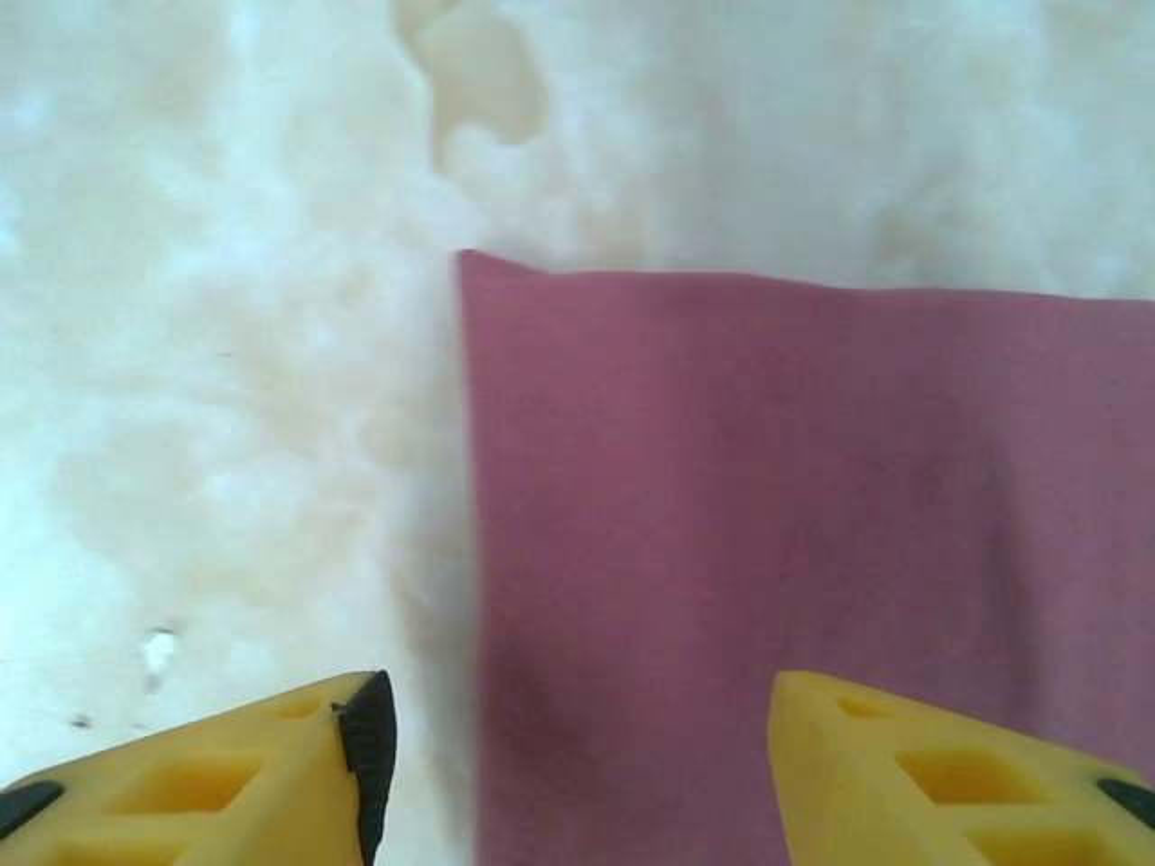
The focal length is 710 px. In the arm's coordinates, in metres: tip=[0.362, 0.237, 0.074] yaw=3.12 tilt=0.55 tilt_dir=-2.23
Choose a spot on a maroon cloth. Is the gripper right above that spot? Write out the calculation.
Maroon cloth: at (748, 477)
Going straight down, the gripper lands at: (488, 610)
Error right in the image: about 0.057 m
Error up in the image: about 0.026 m
Image right, in the arm's axes = (cos(yaw), sin(yaw)) = (cos(3.12), sin(3.12)) = (-1.000, 0.022)
Image up, in the arm's axes = (-sin(yaw), cos(yaw)) = (-0.022, -1.000)
Move = error right * image right + error up * image up = 0.057 * (-1.000, 0.022) + 0.026 * (-0.022, -1.000) = (-0.058, -0.025) m
New position = tip + move = (0.362, 0.237) + (-0.058, -0.025) = (0.304, 0.212) m
Distance to move = sqrt((-0.058)^2 + (-0.025)^2) = 0.063 m
Lined up (within 0.02 m)? 0.063 >= 0.02, so no
